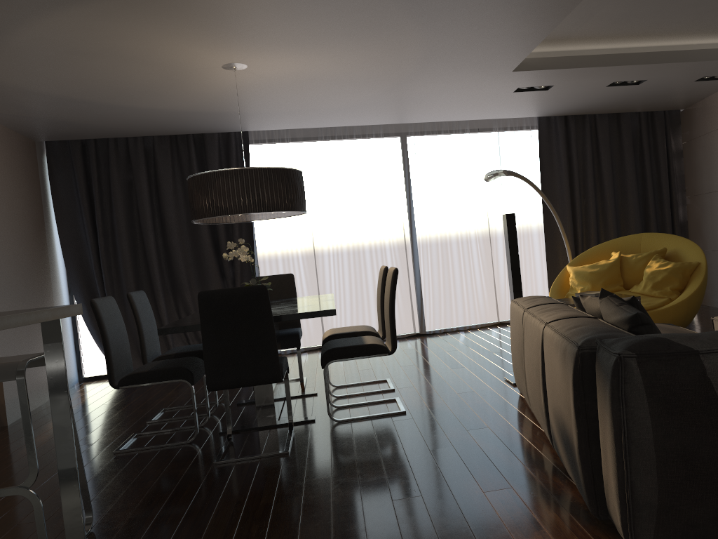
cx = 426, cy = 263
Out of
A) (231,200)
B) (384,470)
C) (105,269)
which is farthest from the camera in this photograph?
(105,269)

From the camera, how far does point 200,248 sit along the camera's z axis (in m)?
6.73

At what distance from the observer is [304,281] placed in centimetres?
721

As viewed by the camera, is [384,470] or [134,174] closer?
[384,470]

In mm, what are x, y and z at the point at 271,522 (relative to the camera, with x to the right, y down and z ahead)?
(-653, 1084, 2582)

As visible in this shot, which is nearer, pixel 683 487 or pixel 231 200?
pixel 683 487

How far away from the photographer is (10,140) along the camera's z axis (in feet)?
18.1

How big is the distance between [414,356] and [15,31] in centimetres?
417

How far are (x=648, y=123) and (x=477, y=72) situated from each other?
3.68 metres

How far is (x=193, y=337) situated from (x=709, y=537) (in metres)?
5.84

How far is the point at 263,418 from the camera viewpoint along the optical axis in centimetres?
406

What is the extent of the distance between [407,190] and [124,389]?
376cm

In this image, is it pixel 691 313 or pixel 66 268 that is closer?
pixel 691 313

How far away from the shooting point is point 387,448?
11.2 feet

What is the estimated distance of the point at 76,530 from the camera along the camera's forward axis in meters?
2.27

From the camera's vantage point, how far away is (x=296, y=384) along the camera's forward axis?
539 centimetres

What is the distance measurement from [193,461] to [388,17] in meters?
2.86

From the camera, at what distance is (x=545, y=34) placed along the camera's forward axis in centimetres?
439

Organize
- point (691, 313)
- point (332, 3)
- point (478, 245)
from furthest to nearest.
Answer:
point (478, 245), point (691, 313), point (332, 3)

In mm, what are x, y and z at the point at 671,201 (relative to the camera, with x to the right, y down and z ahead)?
(3180, -809, 8019)

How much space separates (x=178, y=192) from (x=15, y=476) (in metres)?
3.75

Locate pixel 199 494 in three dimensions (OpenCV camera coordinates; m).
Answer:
(-1.10, 1.12, 2.98)

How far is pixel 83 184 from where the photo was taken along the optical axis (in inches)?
253
